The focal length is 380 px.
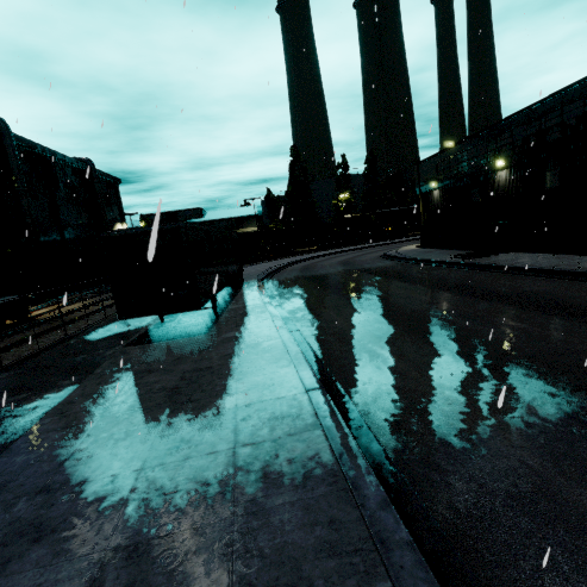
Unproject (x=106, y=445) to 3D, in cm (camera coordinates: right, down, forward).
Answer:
(-289, 238, 607)

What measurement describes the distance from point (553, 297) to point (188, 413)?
38.1 feet

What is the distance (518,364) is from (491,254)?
17515 millimetres

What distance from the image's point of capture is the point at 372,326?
11.6 m

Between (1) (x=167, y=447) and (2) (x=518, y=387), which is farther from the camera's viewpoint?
(2) (x=518, y=387)

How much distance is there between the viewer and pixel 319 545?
341 cm

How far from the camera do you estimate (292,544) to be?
11.4 ft

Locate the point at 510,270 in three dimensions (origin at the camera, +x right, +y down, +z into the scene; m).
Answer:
(10.34, -1.05, 17.52)

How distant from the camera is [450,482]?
428 cm

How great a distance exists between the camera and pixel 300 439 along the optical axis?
5.27m

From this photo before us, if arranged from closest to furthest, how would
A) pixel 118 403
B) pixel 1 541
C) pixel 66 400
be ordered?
pixel 1 541, pixel 118 403, pixel 66 400

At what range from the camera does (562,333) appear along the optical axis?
26.4 feet

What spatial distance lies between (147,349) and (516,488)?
10.6 metres

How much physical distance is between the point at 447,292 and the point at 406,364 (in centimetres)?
815

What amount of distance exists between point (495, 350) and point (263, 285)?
19610 mm

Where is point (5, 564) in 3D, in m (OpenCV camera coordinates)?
(-2.83, 2.69, 3.90)

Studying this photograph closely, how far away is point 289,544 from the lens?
137 inches

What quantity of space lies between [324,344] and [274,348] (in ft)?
4.80

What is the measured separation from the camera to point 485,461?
4537mm

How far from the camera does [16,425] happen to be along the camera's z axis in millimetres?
8626

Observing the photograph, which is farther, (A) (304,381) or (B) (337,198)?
(B) (337,198)

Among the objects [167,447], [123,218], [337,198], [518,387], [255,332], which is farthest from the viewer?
[337,198]

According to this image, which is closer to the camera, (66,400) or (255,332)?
(66,400)
